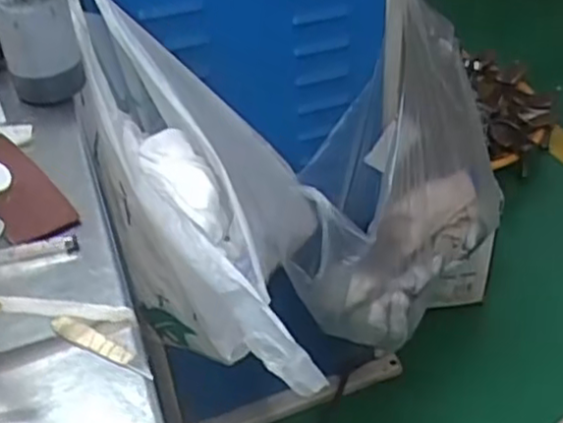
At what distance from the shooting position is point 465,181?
104.4 cm

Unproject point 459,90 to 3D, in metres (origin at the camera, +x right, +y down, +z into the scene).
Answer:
(0.243, -0.166, 0.950)

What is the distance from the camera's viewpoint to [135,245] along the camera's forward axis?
28.90 inches

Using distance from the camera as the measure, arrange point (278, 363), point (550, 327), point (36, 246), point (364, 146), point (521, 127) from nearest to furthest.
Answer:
point (36, 246)
point (278, 363)
point (364, 146)
point (550, 327)
point (521, 127)

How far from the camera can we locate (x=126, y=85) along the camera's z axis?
810mm

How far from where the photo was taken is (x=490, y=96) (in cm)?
199.1

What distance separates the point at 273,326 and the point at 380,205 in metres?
0.43

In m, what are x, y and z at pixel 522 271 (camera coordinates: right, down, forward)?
(0.540, 0.134, 1.567)

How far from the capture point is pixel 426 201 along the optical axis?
3.402 feet

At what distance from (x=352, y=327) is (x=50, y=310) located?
0.63m

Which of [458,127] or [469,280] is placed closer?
[458,127]

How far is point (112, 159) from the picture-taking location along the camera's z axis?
687 millimetres

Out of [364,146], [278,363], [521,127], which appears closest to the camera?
[278,363]

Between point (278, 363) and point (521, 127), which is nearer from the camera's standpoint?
point (278, 363)

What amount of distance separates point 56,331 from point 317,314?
0.55 m

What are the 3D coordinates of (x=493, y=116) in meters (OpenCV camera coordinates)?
(0.567, -0.253, 1.858)

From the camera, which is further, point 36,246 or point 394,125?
point 394,125

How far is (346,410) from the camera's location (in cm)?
130.0

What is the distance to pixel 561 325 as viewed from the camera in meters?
1.61

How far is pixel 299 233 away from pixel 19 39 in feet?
1.51

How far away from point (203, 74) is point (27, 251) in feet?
1.70

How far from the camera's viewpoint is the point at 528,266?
1576mm

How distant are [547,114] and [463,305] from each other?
657 millimetres
